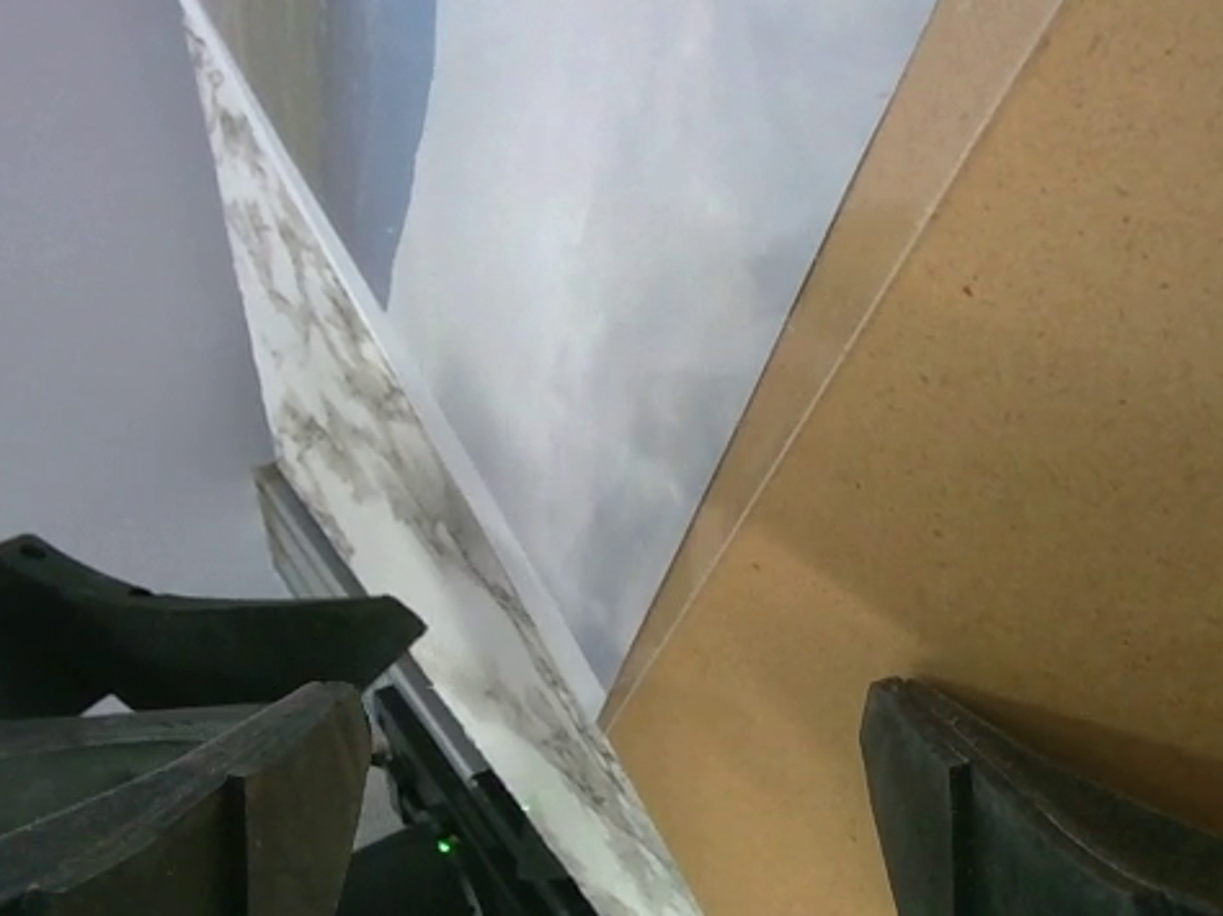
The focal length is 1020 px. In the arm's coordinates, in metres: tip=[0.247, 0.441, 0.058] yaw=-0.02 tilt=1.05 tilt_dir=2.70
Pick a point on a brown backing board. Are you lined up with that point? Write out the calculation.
Brown backing board: at (1123, 481)
Spot straight below the gripper: (809, 630)
Error right in the picture ≈ 0.048 m
Error up in the picture ≈ 0.044 m
Picture right, in the arm's axes = (cos(yaw), sin(yaw)) = (cos(-0.02), sin(-0.02)) = (1.000, -0.020)
Picture up, in the arm's axes = (-sin(yaw), cos(yaw)) = (0.020, 1.000)
Move = error right × picture right + error up × picture up = 0.048 × (1.000, -0.020) + 0.044 × (0.020, 1.000) = (0.049, 0.043) m
New position = tip + move = (0.247, 0.441) + (0.049, 0.043) = (0.296, 0.484) m
Distance to move = √(0.049² + 0.043²) = 0.065 m
Lined up (within 0.02 m)? 0.065 ≥ 0.02, so no
